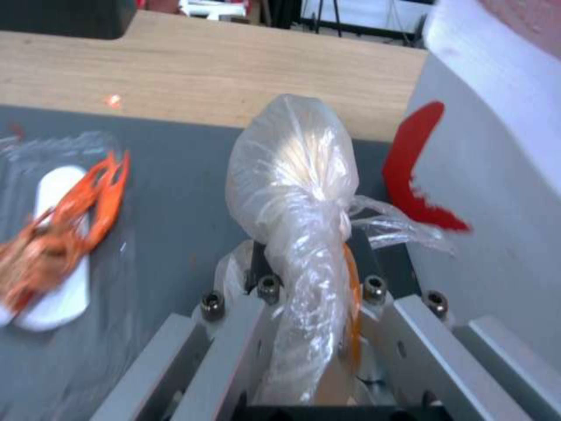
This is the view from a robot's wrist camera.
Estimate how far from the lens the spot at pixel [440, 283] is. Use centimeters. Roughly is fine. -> 18 cm.
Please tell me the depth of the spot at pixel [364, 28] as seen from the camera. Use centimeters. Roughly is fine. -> 259 cm.
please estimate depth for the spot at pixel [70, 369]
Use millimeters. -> 178 mm.
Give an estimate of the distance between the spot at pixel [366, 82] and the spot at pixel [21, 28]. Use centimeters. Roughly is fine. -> 50 cm.
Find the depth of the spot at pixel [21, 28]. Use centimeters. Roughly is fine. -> 40 cm.
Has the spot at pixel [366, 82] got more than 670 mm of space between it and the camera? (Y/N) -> N.
